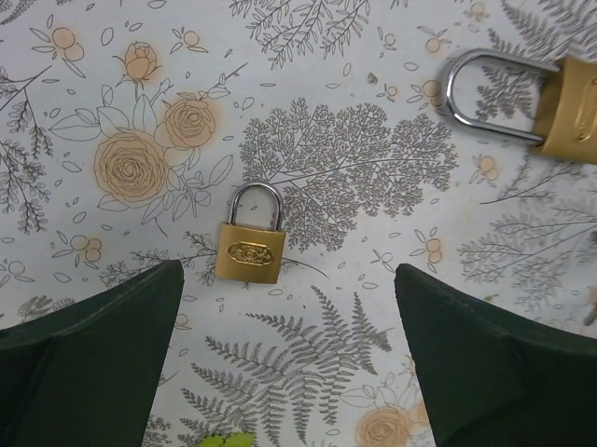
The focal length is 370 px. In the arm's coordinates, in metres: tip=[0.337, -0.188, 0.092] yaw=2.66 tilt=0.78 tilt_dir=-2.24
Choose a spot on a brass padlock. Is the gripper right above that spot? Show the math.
Brass padlock: pixel (249, 251)
Spot straight below the gripper: (270, 246)
Gap right in the image ~ -0.011 m
Gap up in the image ~ -0.002 m
Image right, in the arm's axes = (cos(yaw), sin(yaw)) = (cos(2.66), sin(2.66)) = (-0.886, 0.463)
Image up, in the arm's axes = (-sin(yaw), cos(yaw)) = (-0.463, -0.886)
Move = gap right * image right + gap up * image up = -0.011 * (-0.886, 0.463) + (-0.002) * (-0.463, -0.886) = (0.011, -0.003) m
Goal = tip + move = (0.337, -0.188) + (0.011, -0.003) = (0.348, -0.191) m
Length of the move = sqrt(0.011**2 + (-0.003)**2) = 0.011 m
Lined up (within 0.02 m)? 0.011 < 0.02, so yes
